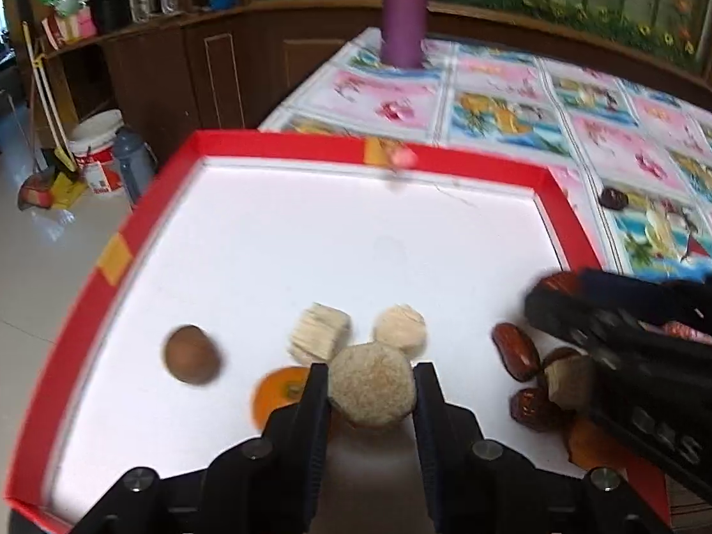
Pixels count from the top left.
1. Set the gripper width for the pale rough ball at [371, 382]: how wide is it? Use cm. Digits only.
2
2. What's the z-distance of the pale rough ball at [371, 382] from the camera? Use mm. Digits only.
103
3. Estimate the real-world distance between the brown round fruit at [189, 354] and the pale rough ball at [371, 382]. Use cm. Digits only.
8
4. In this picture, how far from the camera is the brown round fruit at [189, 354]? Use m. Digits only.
0.15
